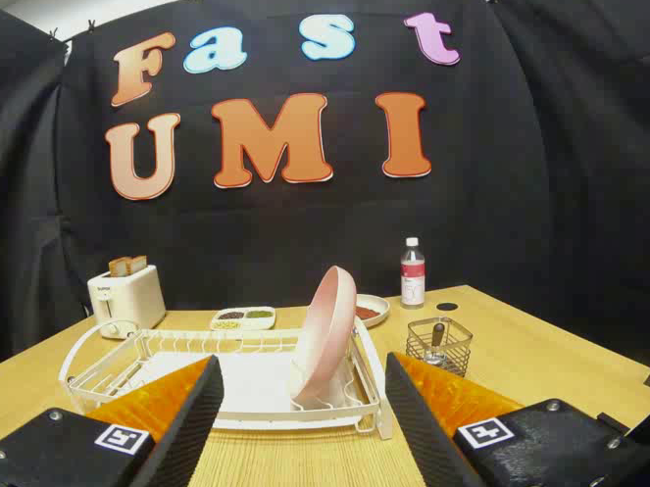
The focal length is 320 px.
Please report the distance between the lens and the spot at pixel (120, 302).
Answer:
Looking through the camera, the spot at pixel (120, 302) is about 0.539 metres away.
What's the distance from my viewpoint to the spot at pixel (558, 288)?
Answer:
The distance between the lens and the spot at pixel (558, 288) is 0.882 metres.
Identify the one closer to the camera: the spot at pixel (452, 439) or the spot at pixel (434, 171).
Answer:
Of the two, the spot at pixel (452, 439) and the spot at pixel (434, 171), the one nearest the camera is the spot at pixel (452, 439).
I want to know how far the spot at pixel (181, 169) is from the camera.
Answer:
The z-distance from the camera to the spot at pixel (181, 169) is 0.838 metres.
